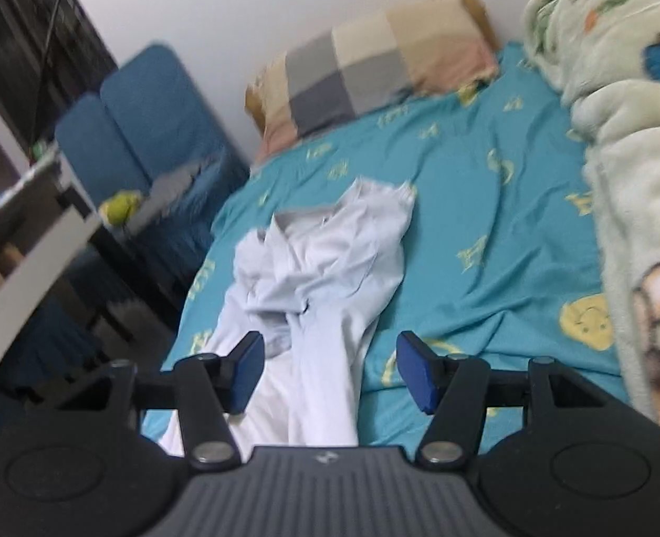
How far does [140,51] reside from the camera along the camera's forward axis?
3.939ft

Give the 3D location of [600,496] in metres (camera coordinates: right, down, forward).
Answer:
(0.040, 0.035, 0.040)

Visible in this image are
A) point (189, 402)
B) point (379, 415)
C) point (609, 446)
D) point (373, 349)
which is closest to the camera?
point (609, 446)

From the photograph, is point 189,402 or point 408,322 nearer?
point 189,402

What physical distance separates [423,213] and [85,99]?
1466 millimetres

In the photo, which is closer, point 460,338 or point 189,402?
point 189,402

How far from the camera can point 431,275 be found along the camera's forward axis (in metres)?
0.452

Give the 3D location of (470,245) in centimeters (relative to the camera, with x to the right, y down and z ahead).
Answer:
(17.2, -2.8, 45.7)

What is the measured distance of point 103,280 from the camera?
4.176 ft

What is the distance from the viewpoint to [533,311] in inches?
13.64

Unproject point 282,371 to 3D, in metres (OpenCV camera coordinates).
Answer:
(-0.053, 0.115, 0.426)

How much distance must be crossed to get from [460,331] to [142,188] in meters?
1.462

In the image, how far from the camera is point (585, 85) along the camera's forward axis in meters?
0.361

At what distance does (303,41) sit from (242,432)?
48.99 inches

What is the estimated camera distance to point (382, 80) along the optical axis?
933 mm

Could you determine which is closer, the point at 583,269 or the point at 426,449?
the point at 426,449

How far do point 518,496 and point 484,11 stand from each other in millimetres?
1321

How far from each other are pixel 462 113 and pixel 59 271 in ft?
3.126

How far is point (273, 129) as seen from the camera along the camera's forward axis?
3.578 feet

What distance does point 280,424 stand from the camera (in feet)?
1.222

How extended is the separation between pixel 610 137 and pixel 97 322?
1965 millimetres

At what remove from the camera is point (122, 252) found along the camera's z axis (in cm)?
94.3

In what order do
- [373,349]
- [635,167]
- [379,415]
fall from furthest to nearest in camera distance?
[373,349], [379,415], [635,167]
